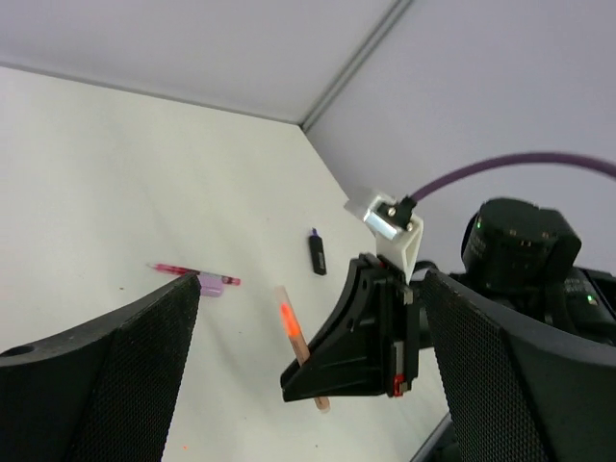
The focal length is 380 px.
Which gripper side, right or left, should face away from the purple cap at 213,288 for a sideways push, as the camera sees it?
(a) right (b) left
(a) right
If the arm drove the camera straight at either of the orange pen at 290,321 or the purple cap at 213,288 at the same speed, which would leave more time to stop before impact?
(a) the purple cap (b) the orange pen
(a) the purple cap
